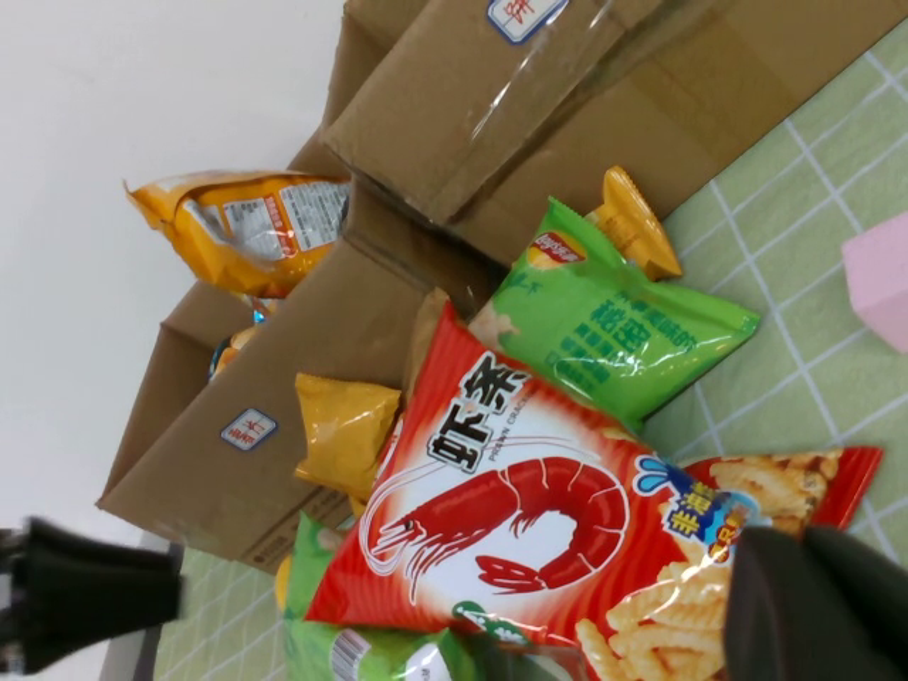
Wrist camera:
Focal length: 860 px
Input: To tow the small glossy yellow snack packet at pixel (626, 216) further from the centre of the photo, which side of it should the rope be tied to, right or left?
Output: right
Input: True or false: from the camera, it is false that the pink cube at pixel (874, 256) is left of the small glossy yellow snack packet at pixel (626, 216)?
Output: true
